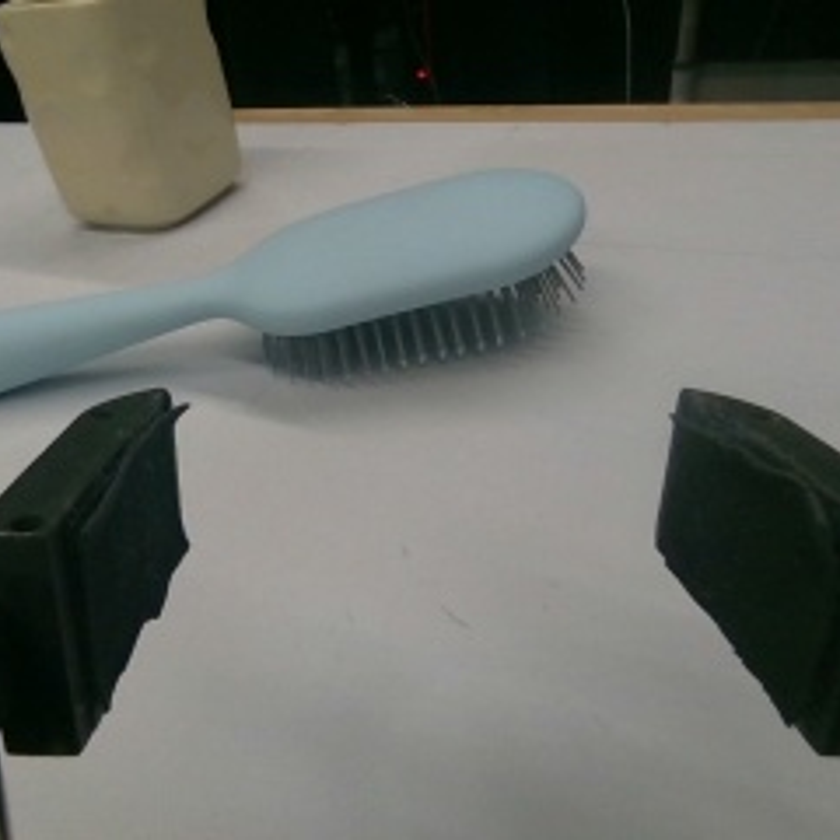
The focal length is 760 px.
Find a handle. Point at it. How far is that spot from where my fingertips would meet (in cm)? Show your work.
Where the fingertips would meet: pixel (419, 464), depth ≈ 11.2 cm
Handle: pixel (12, 344), depth ≈ 25.7 cm
Ahead = object depth − fingertip depth = 25.7 − 11.2 = 14.5 cm
Right of the fingertips ≈ -12.6 cm
Down from the fingertips ≈ -3.2 cm
Total distance = √(ahead² + right² + down²) = √(14.5² + (-12.6)² + (-3.2)²) = 19.5 cm
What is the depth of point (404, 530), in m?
0.19
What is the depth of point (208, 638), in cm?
17.6
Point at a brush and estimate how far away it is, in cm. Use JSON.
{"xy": [414, 278], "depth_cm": 22.0}
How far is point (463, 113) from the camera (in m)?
0.48
